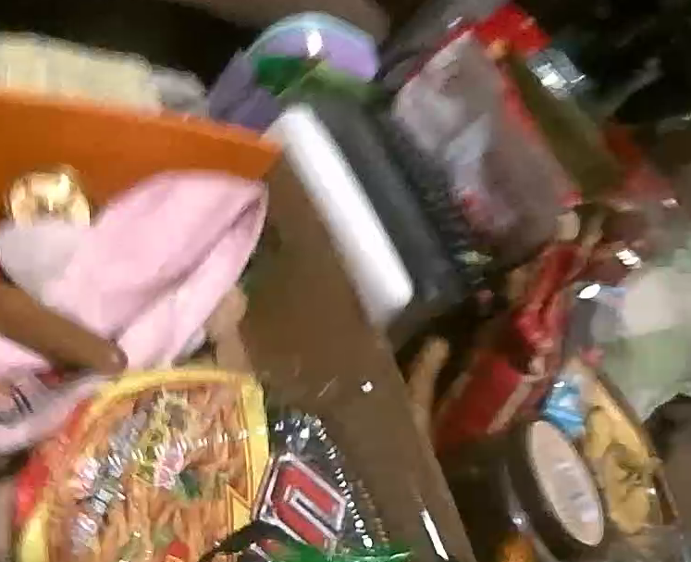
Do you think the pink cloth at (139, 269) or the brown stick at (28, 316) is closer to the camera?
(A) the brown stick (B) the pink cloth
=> A
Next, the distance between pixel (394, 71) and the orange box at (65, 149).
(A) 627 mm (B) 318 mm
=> B
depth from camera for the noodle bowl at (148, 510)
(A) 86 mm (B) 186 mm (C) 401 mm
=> B
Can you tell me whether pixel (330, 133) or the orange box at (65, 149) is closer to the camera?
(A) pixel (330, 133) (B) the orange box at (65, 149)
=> B
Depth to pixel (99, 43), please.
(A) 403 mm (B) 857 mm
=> B
